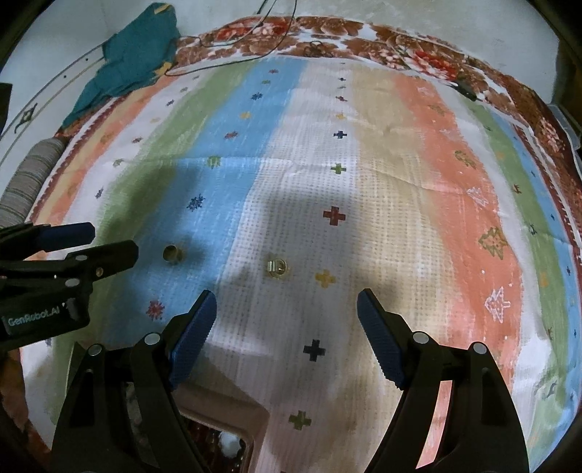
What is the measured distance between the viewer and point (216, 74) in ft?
1.289

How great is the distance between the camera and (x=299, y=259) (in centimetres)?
18.1

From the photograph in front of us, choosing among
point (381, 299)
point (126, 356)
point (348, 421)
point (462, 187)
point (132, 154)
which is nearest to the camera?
point (126, 356)

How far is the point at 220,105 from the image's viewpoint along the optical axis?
12.35 inches

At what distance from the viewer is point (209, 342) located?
0.503 feet

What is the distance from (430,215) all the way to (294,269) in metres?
0.144

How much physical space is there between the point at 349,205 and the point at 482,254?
155 mm

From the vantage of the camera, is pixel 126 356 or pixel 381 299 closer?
pixel 126 356

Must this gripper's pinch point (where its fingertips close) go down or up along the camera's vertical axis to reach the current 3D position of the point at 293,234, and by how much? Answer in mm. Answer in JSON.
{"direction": "up", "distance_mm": 39}

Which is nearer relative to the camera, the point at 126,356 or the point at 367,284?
the point at 126,356

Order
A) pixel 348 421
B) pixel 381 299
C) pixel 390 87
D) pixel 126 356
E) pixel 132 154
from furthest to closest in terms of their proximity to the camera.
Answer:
pixel 390 87
pixel 132 154
pixel 381 299
pixel 348 421
pixel 126 356

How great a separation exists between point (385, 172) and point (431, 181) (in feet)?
0.193

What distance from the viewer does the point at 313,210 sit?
20.0 centimetres

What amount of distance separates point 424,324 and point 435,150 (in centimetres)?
22.5

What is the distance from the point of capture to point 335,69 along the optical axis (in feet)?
1.224

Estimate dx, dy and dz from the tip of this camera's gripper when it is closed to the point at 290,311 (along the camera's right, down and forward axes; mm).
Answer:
(-1, 19, 32)

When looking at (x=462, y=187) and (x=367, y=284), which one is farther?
(x=462, y=187)

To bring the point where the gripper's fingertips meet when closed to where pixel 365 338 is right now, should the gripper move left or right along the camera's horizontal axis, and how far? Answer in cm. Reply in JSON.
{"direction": "right", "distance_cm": 5.4}

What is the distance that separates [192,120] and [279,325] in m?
0.325

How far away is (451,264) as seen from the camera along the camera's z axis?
0.167 m

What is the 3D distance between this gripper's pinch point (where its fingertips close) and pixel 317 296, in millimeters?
42

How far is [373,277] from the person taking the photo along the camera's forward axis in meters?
0.169

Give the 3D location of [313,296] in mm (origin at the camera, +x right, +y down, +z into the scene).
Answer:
(17, 45, 166)

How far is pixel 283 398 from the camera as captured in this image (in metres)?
0.129

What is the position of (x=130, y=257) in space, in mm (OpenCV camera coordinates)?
(-98, 12, 111)

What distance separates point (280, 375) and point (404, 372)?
10.5 cm

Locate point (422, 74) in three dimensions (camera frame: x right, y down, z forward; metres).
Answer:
(0.341, -0.420, 0.385)
